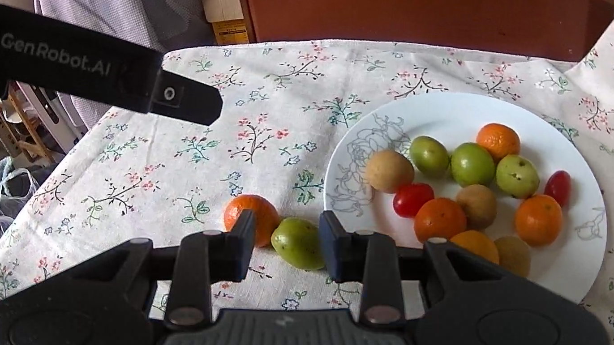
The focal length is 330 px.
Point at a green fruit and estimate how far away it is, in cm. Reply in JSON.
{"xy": [294, 240], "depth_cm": 17.5}
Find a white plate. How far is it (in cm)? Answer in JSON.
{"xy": [543, 151], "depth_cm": 19.8}
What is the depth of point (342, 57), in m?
0.337
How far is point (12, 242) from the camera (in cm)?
21.6
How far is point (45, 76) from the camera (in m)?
0.074
